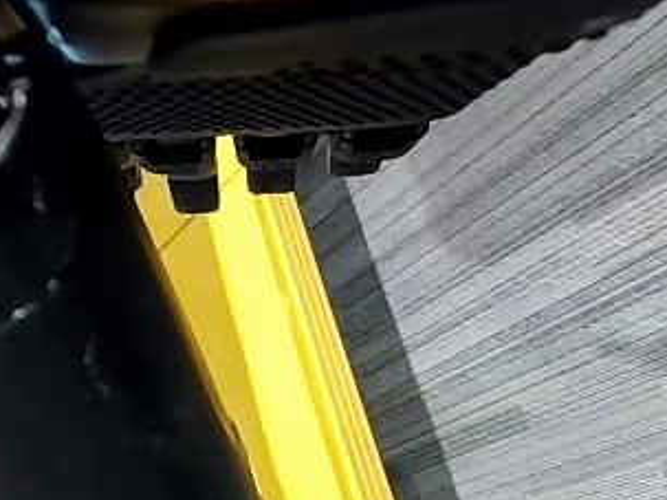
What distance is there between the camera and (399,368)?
0.905 m

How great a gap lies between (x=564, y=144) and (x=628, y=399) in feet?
0.944

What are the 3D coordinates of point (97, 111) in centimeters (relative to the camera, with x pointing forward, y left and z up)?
(6.4, 2.3, 1.4)

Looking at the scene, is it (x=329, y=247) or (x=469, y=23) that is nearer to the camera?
(x=469, y=23)

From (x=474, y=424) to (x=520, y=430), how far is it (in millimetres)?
56

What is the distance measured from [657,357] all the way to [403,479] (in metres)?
0.325

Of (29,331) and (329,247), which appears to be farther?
(329,247)

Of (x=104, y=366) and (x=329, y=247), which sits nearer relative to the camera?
(x=104, y=366)

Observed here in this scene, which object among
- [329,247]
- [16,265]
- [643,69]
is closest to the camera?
[16,265]

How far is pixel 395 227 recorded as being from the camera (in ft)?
3.125

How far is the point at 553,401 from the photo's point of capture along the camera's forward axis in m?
0.775

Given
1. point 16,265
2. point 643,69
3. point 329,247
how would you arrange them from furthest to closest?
point 329,247, point 643,69, point 16,265

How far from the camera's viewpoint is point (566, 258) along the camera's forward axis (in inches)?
31.51

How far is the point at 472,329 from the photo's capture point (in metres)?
0.853

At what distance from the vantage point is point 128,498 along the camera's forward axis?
0.198 feet

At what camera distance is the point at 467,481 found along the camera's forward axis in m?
0.817

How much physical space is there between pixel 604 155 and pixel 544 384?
0.249 metres

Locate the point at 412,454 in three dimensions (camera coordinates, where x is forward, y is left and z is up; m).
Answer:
(0.868, -0.105, -0.264)

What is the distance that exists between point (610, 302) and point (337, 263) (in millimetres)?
375

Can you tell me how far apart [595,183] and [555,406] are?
0.791 feet

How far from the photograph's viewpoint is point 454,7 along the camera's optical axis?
0.056 m

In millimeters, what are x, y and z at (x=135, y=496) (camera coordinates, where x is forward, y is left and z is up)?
(61, 19, -24)

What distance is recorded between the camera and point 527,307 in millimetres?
817
